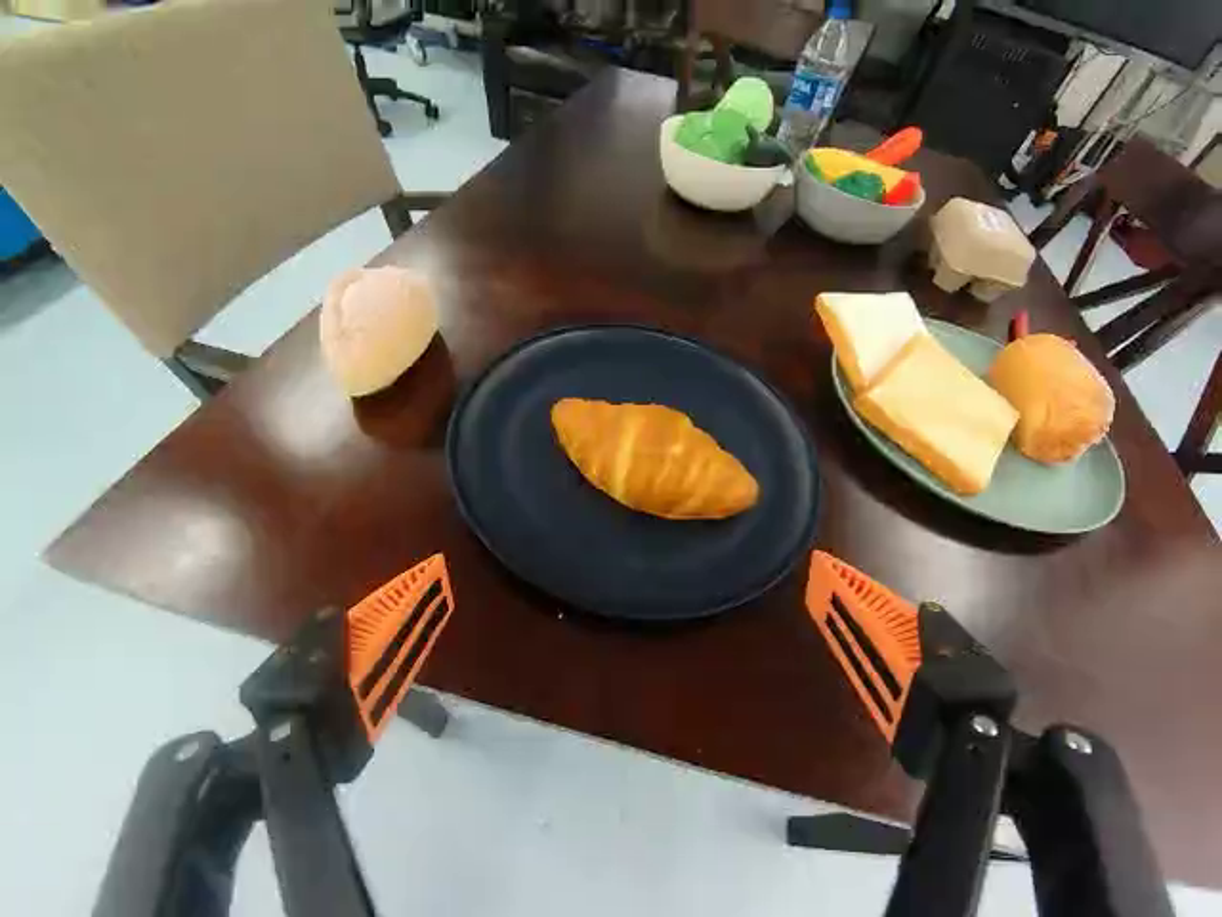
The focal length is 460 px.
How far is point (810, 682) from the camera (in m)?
0.25
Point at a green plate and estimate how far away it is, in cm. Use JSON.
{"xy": [1072, 497], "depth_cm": 35.7}
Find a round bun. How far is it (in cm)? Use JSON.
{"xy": [1058, 392], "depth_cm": 36.5}
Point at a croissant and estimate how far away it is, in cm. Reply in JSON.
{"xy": [642, 453], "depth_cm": 27.3}
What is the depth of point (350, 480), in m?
0.28
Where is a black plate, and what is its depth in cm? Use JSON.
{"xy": [617, 562], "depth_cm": 26.8}
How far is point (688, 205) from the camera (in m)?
0.58
